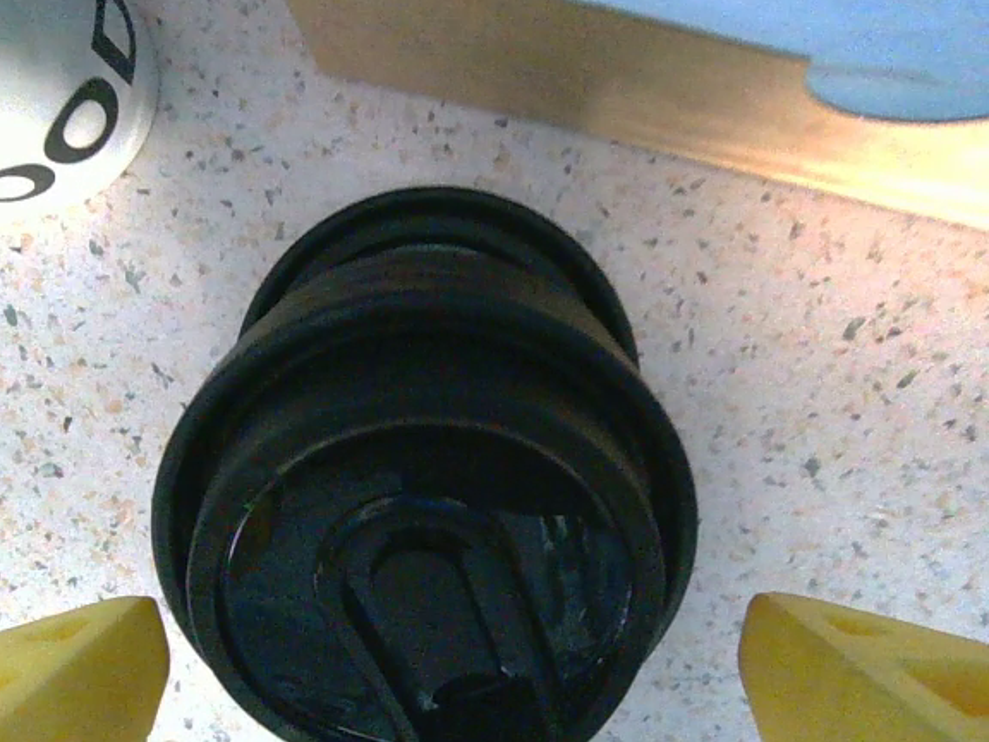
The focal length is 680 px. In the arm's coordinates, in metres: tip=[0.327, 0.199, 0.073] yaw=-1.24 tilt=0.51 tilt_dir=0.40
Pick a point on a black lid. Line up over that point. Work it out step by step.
Black lid: at (426, 498)
Where the gripper would land: (452, 631)
Offset right in the image ≈ -0.002 m
Offset up in the image ≈ 0.020 m
Image right, in the arm's axes = (cos(yaw), sin(yaw)) = (cos(-1.24), sin(-1.24)) = (0.325, -0.946)
Image up, in the arm's axes = (-sin(yaw), cos(yaw)) = (0.946, 0.325)
Move = offset right × image right + offset up × image up = -0.002 × (0.325, -0.946) + 0.020 × (0.946, 0.325) = (0.018, 0.008) m
New position = tip + move = (0.327, 0.199) + (0.018, 0.008) = (0.345, 0.207) m
Length of the move = √(0.018² + 0.008²) = 0.01970 m
Lined up before moving (within 0.02 m)? 0.01970 < 0.02, so yes
